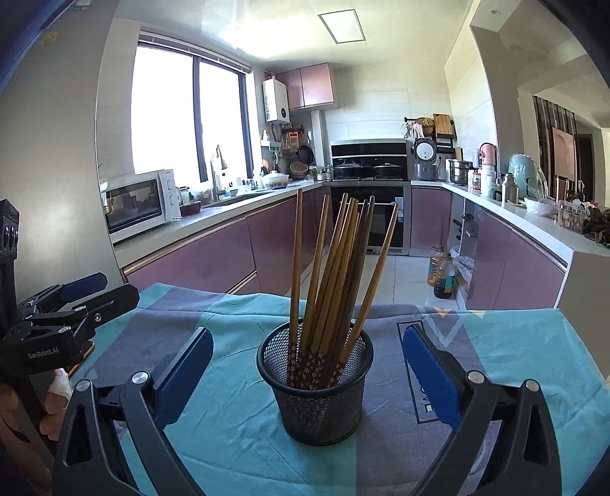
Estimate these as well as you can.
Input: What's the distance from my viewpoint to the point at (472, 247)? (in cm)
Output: 133.8 centimeters.
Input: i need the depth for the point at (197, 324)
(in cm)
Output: 34.8 centimeters.
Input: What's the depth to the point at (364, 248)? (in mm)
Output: 204 millimeters.
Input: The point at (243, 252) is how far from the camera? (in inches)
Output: 47.0 inches.
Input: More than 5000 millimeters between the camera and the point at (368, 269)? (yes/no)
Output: No.
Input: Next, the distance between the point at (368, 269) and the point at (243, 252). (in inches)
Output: 51.2 inches.
